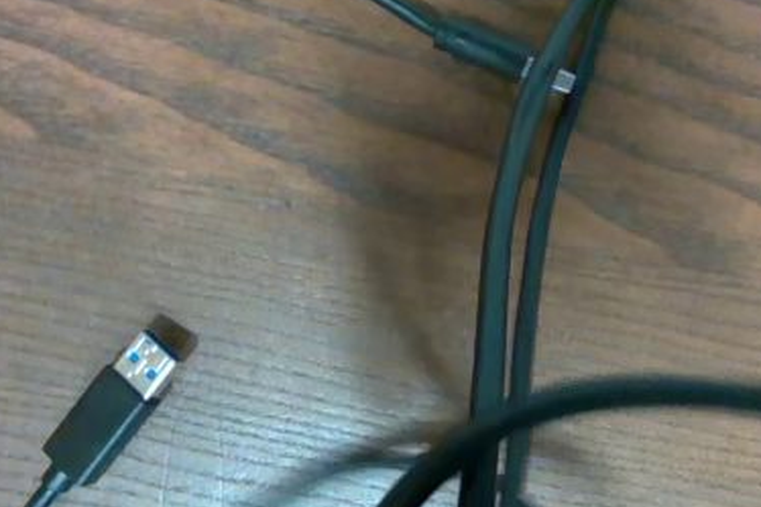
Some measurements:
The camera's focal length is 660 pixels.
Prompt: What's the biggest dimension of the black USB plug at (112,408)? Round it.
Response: 5cm

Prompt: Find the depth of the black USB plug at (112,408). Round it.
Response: 16cm

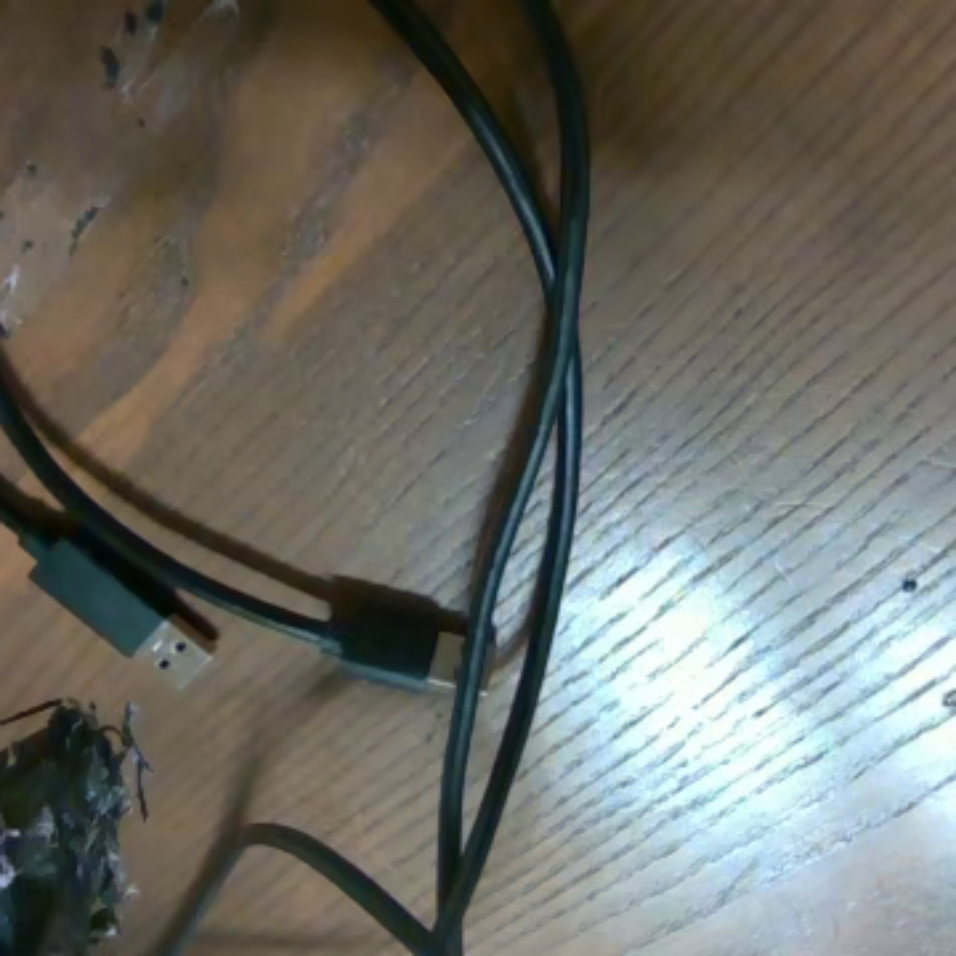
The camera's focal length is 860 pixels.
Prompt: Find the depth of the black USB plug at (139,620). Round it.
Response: 18cm

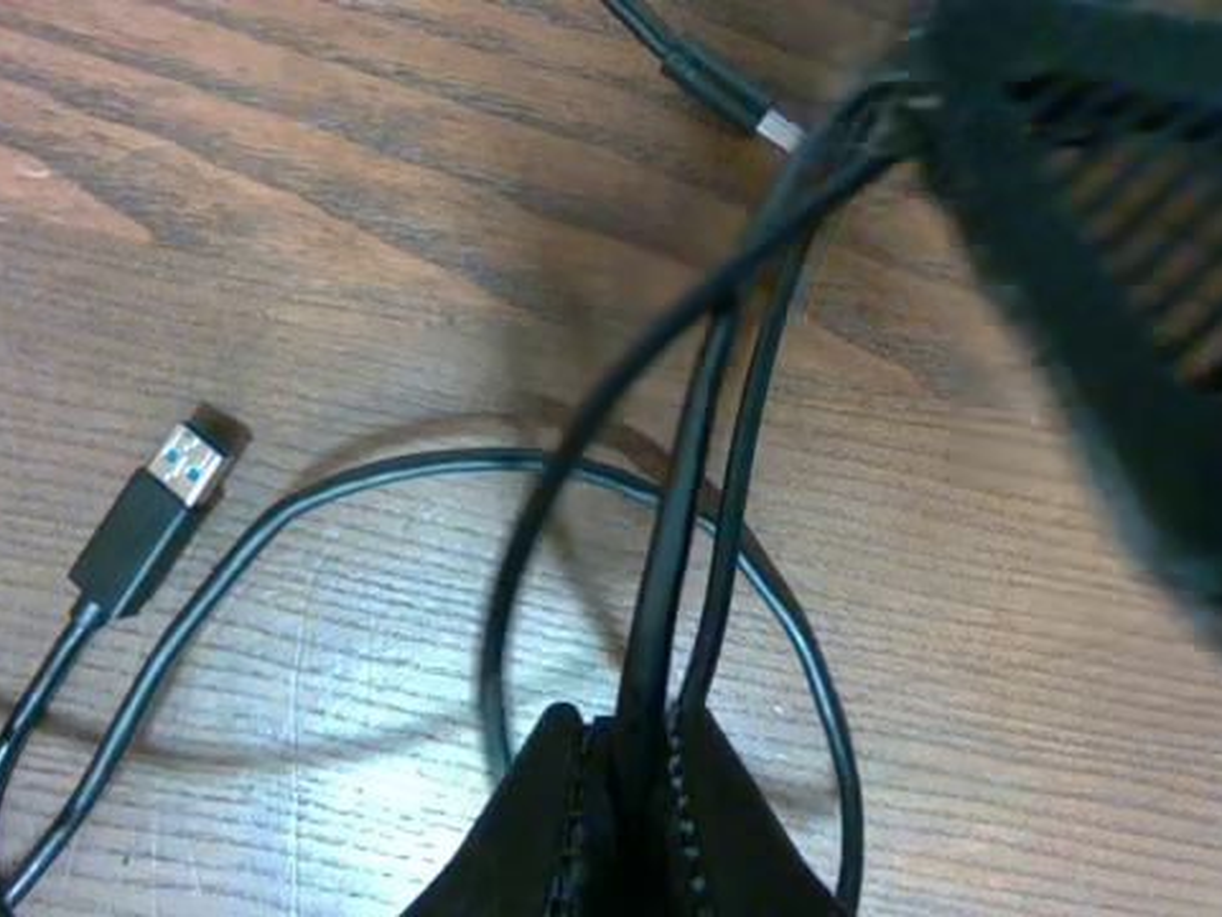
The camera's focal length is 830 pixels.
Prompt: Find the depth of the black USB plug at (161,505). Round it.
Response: 17cm

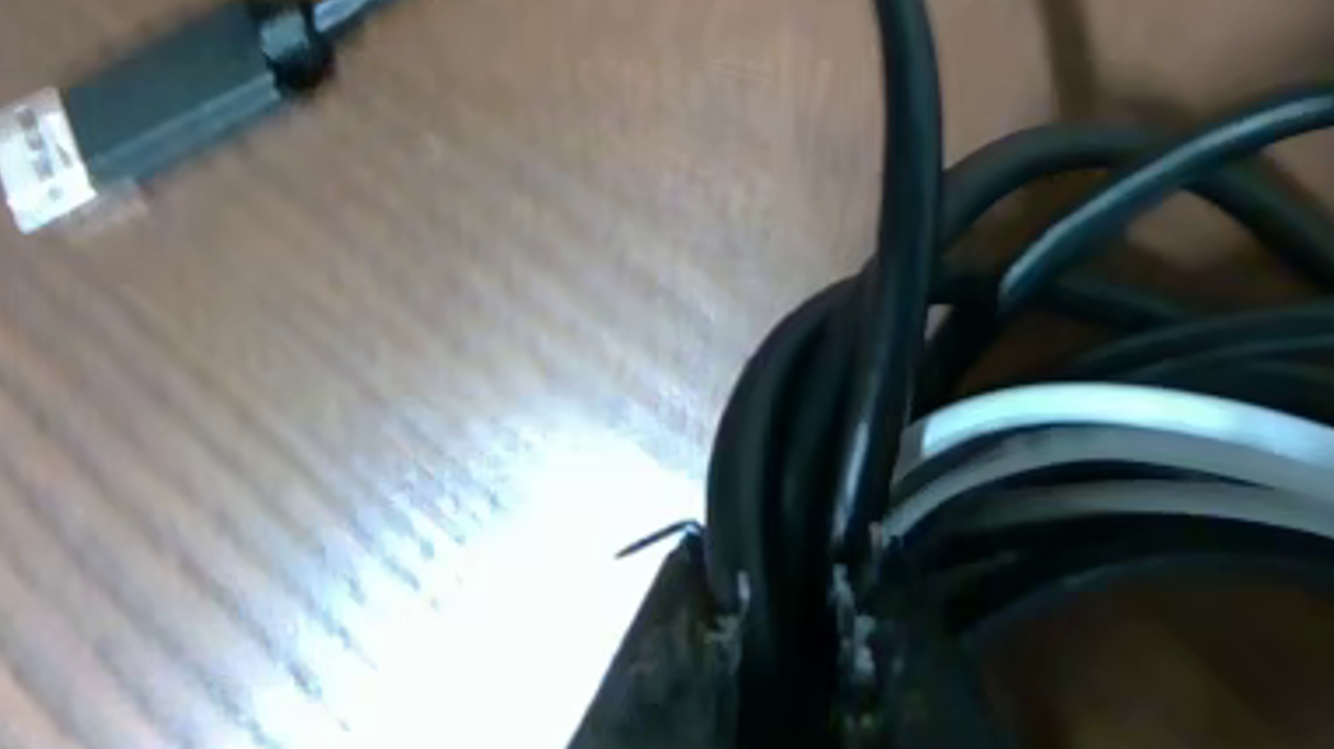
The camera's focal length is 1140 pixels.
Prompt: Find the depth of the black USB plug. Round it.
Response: 14cm

